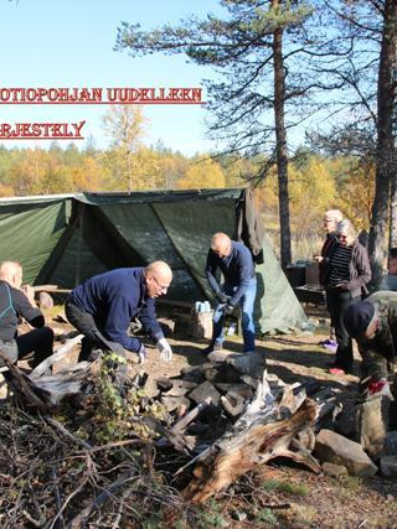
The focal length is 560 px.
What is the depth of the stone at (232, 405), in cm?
394.5
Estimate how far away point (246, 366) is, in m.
4.641
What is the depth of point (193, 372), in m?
4.719
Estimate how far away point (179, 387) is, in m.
4.441
